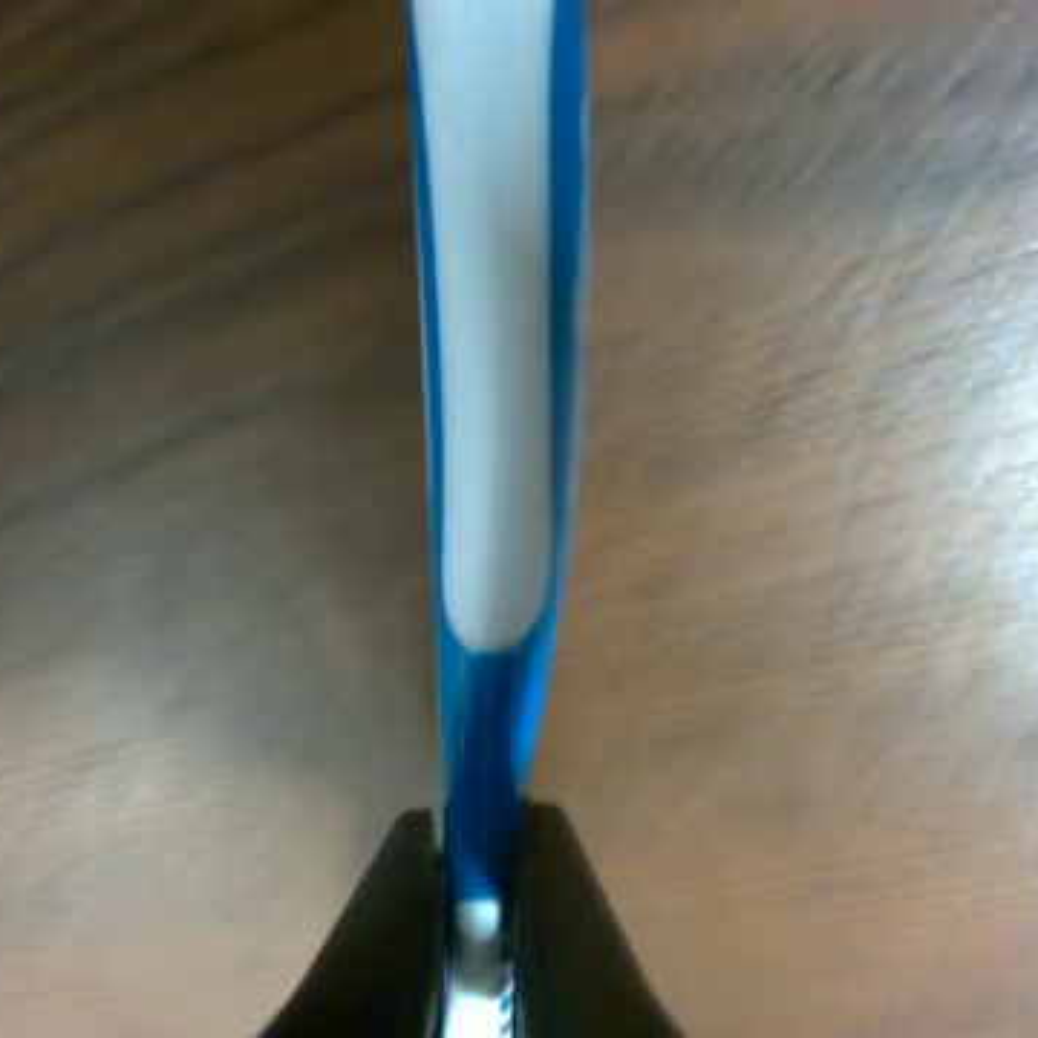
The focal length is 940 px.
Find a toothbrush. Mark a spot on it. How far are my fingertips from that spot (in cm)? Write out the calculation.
Where the fingertips would meet: pixel (454, 859), depth ≈ 9.5 cm
Toothbrush: pixel (500, 47), depth ≈ 5.8 cm
Ahead = object depth − fingertip depth = 5.8 − 9.5 = -3.7 cm
Right of the fingertips ≈ 0.3 cm
Down from the fingertips ≈ -6.4 cm
Total distance = √(ahead² + right² + down²) = √((-3.7)² + 0.3² + (-6.4)²) = 7.4 cm
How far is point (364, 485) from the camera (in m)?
0.079
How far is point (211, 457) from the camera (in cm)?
7.9
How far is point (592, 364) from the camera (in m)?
0.070
